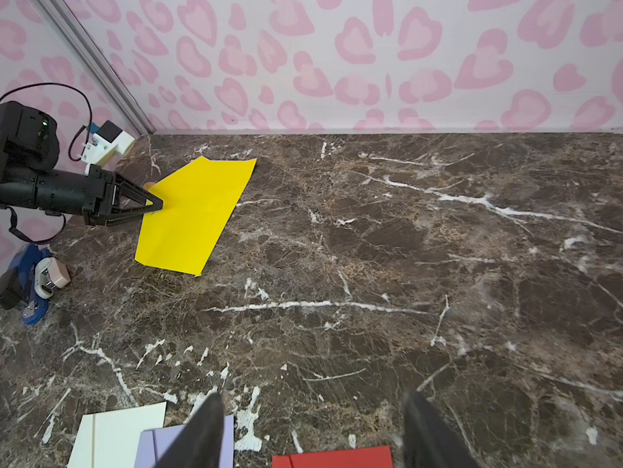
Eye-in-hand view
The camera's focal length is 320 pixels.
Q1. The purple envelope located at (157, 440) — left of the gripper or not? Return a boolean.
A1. true

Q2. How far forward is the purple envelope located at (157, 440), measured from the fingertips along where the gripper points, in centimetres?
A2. The purple envelope located at (157, 440) is 14.7 centimetres ahead.

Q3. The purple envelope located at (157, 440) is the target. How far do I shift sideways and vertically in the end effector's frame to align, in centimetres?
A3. The sideways and vertical offset from the gripper's axis to the purple envelope located at (157, 440) is 16.6 centimetres left and 25.3 centimetres down.

